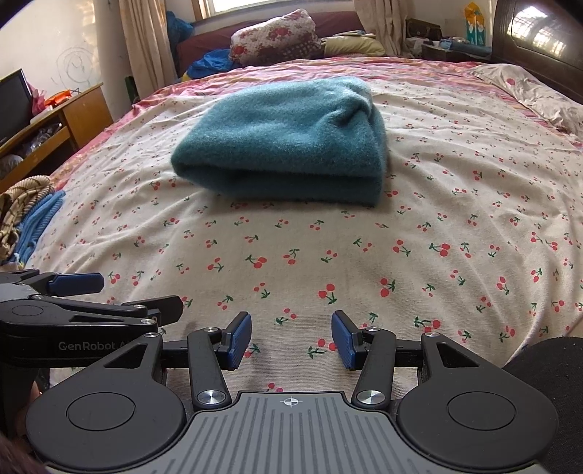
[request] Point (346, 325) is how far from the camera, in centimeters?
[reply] ~10.7 cm
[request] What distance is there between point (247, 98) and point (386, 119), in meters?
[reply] ~0.243 m
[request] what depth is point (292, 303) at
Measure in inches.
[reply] ~7.3 in
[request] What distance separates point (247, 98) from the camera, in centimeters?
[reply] ~29.1 cm
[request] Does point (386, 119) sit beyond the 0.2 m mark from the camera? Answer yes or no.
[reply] Yes
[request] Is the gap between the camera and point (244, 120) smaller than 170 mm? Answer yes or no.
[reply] No
